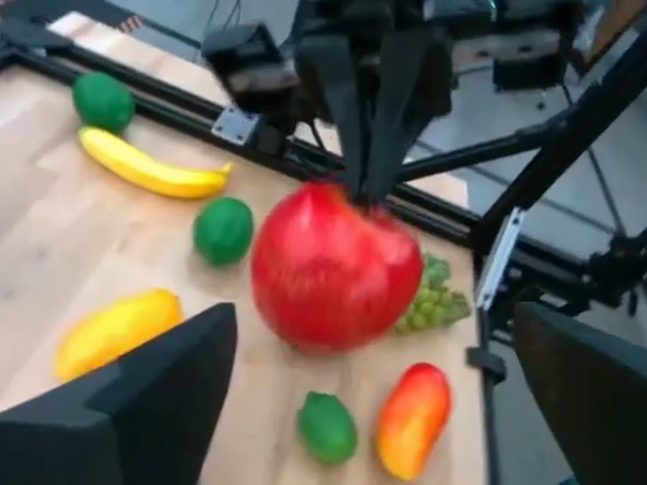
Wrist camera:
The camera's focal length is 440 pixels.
For this image, determine the depth of the point at <169, 414>. Report lengths in meters. A rough figure will do.
=> 0.07 meters
The point at <529, 356> nearer to the lens than the point at <364, 447>?
=> yes
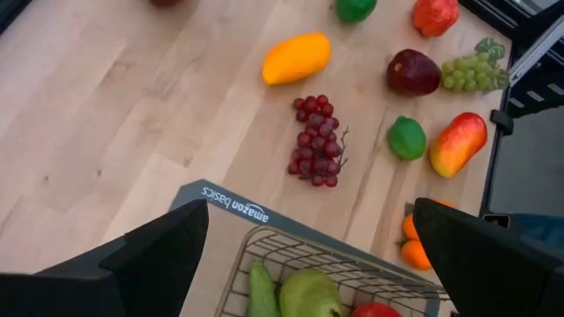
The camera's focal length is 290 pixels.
For this image, determine the depth of the point at <461, 246>. Report lengths in meters. A rough figure will do.
=> 0.08 meters
The point at <312, 272> nearer to the lens than the point at <403, 89>?
=> yes
